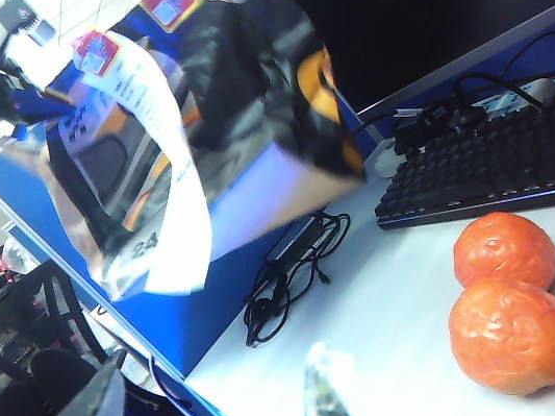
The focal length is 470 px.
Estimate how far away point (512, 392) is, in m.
0.310
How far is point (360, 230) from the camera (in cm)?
70.9
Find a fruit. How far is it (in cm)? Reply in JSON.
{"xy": [510, 327], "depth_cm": 30.1}
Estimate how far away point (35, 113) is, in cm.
49.3
